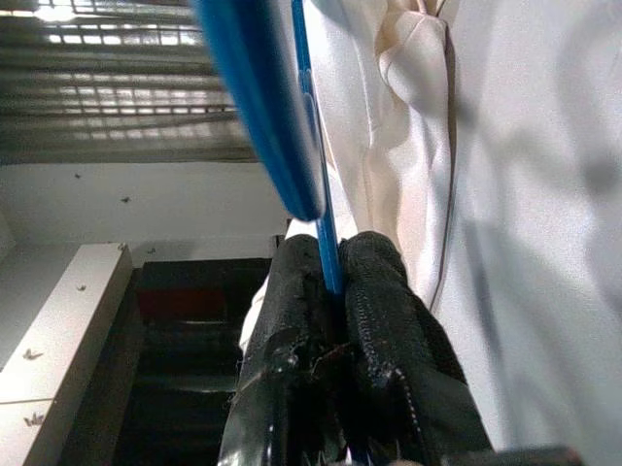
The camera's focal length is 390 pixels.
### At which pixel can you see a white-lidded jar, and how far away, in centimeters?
I'd need a view that shows the white-lidded jar, and this one doesn't.

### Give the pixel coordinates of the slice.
I can't tell, because I don't see any slice.

